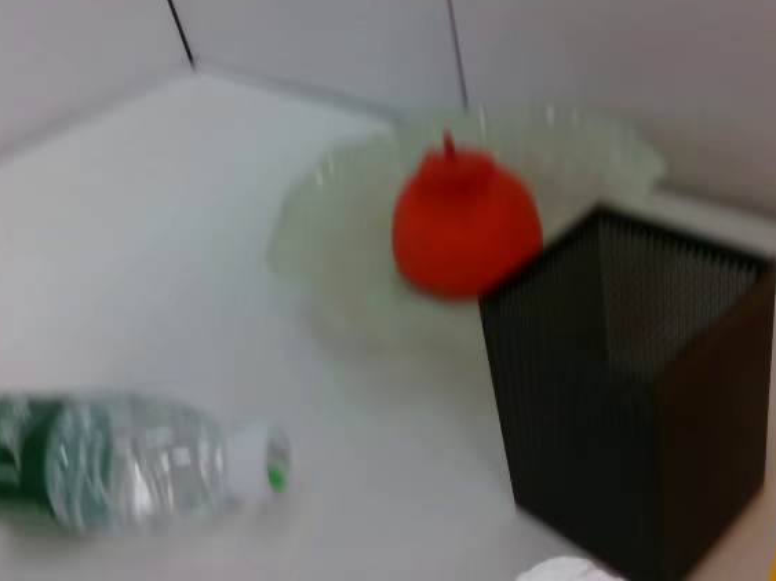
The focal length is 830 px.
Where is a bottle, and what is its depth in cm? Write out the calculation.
Position in the image: (113, 463)
Edge pixels: (117, 395), (117, 530)
Size in pixels = 530 − 395 = 135 px
Actual size ≈ 5.9 cm
Depth = focal length × actual size ÷ size in pixels = 830 × 5.9 ÷ 135 = 36.3 cm
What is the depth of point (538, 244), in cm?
47.6
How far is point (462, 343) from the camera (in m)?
0.45
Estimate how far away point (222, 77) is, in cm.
86.6
